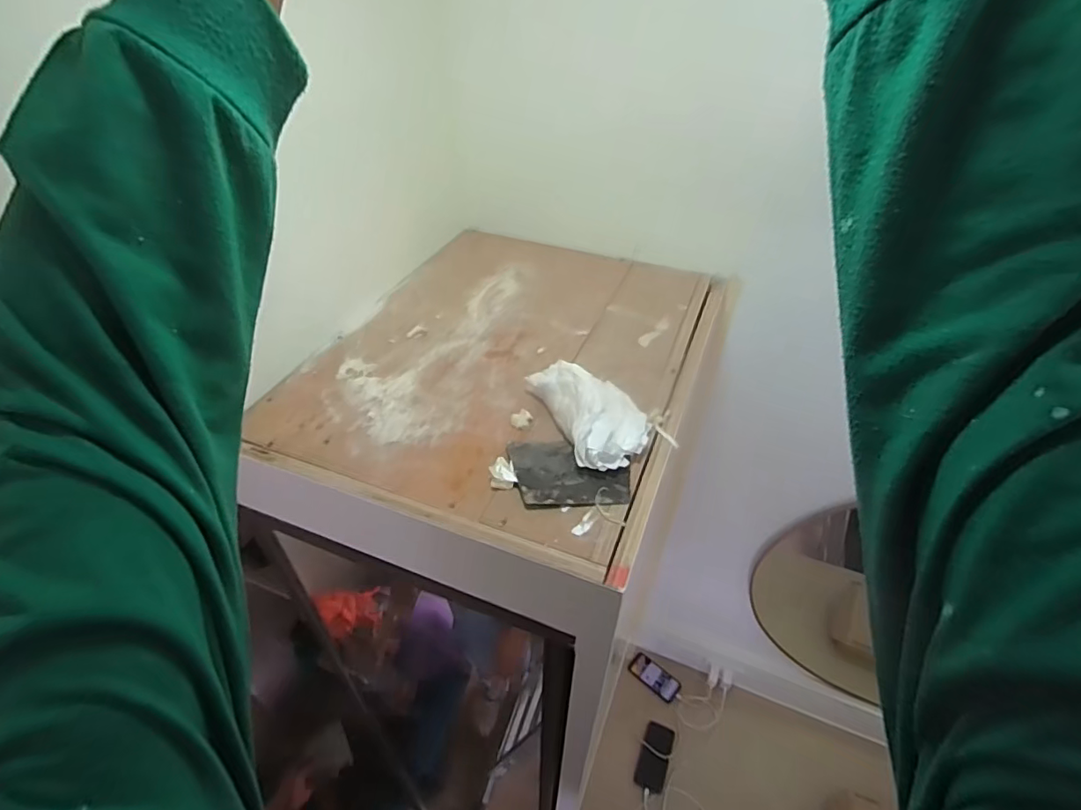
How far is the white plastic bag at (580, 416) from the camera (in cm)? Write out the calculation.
Opposite edges: (557, 360), (627, 465)
Physical size across the view ~ 15.2 cm
Size in pixels = sqrt((627 - 557)**2 + (465 - 360)**2) = 126 px
Focal length ~ 540 px
Distance = focal length * physical size / size in pixels = 540 * 15.2 / 126 = 65.1 cm
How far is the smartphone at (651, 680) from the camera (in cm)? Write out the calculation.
Opposite edges: (632, 658), (676, 696)
Physical size across the view ~ 18.8 cm
Size in pixels = sqrt((676 - 632)**2 + (696 - 658)**2) = 58 px
Distance = focal length * physical size / size in pixels = 540 * 18.8 / 58 = 175.0 cm
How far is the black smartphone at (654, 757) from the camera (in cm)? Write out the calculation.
Opposite edges: (663, 724), (646, 792)
Physical size across the view ~ 20.5 cm
Size in pixels = sqrt((663 - 646)**2 + (792 - 724)**2) = 70 px
Distance = focal length * physical size / size in pixels = 540 * 20.5 / 70 = 158.1 cm
